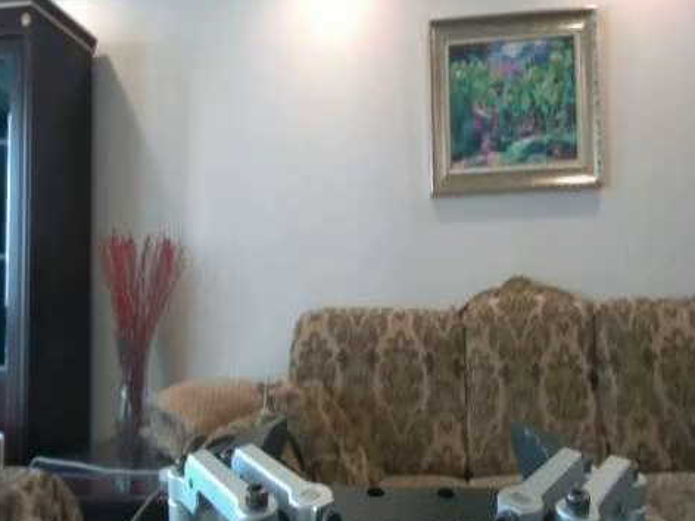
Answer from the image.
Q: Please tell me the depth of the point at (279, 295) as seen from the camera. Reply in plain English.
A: Roughly 2.42 metres.
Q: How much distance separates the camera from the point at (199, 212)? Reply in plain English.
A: Looks like 2.55 metres.
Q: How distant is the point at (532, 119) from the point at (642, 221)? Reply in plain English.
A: I get 0.62 metres.
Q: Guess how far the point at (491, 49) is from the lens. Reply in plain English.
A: The depth is 2.31 metres.
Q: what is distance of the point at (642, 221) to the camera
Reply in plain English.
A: The depth is 2.14 metres.
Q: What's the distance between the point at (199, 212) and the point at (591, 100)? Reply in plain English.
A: About 1.99 metres, straight-line.
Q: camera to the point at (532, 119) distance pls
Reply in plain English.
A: I'd say 2.27 metres.
